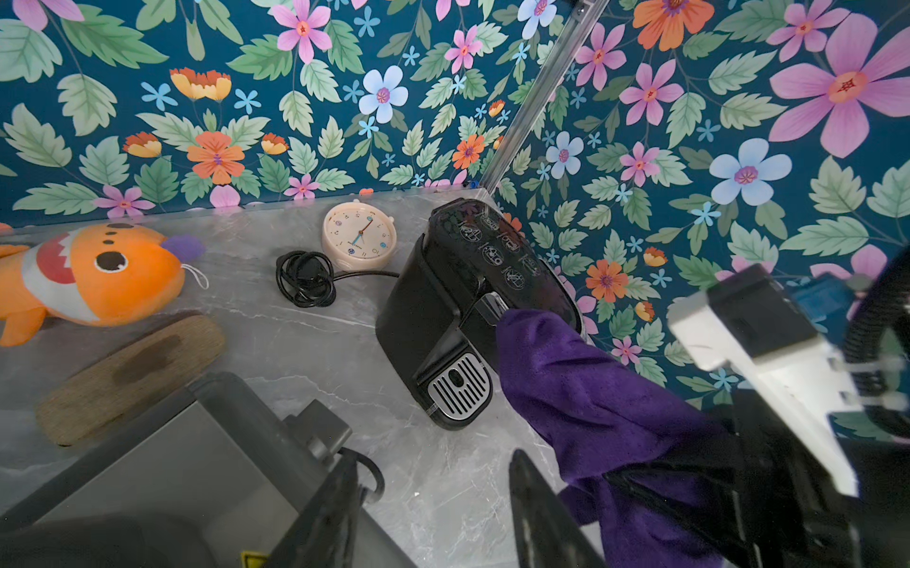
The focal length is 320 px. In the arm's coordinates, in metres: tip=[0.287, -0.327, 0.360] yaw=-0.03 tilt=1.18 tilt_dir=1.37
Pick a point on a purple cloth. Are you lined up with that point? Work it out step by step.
Purple cloth: pixel (591, 394)
Where the gripper would land, going straight down: (326, 533)
Gap right in the image ≈ 0.124 m
Gap up in the image ≈ 0.055 m
Image right, in the arm's axes = (cos(yaw), sin(yaw)) = (cos(-0.03), sin(-0.03)) = (1.000, -0.030)
Image up, in the arm's axes = (-sin(yaw), cos(yaw)) = (0.030, 1.000)
Move = gap right · image right + gap up · image up = 0.124 · (1.000, -0.030) + 0.055 · (0.030, 1.000) = (0.126, 0.051) m
Target = tip + move = (0.287, -0.327) + (0.126, 0.051) = (0.413, -0.276) m
Length of the move = √(0.126² + 0.051²) = 0.136 m
Lined up (within 0.02 m)? 0.136 ≥ 0.02, so no
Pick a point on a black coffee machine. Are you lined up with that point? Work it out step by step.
Black coffee machine: pixel (458, 276)
Where the gripper would land, going straight down: (326, 533)
Gap right in the image ≈ 0.067 m
Gap up in the image ≈ 0.187 m
Image right, in the arm's axes = (cos(yaw), sin(yaw)) = (cos(-0.03), sin(-0.03)) = (1.000, -0.030)
Image up, in the arm's axes = (-sin(yaw), cos(yaw)) = (0.030, 1.000)
Move = gap right · image right + gap up · image up = 0.067 · (1.000, -0.030) + 0.187 · (0.030, 1.000) = (0.073, 0.185) m
Target = tip + move = (0.287, -0.327) + (0.073, 0.185) = (0.360, -0.142) m
Length of the move = √(0.073² + 0.185²) = 0.199 m
Lined up (within 0.02 m)? 0.199 ≥ 0.02, so no
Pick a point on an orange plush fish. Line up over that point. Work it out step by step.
Orange plush fish: pixel (98, 276)
Where the gripper would land, going straight down: (326, 533)
Gap right in the image ≈ -0.268 m
Gap up in the image ≈ 0.185 m
Image right, in the arm's axes = (cos(yaw), sin(yaw)) = (cos(-0.03), sin(-0.03)) = (1.000, -0.030)
Image up, in the arm's axes = (-sin(yaw), cos(yaw)) = (0.030, 1.000)
Move = gap right · image right + gap up · image up = -0.268 · (1.000, -0.030) + 0.185 · (0.030, 1.000) = (-0.262, 0.193) m
Target = tip + move = (0.287, -0.327) + (-0.262, 0.193) = (0.025, -0.134) m
Length of the move = √((-0.262)² + 0.193²) = 0.325 m
Lined up already (within 0.02 m)? 0.325 ≥ 0.02, so no
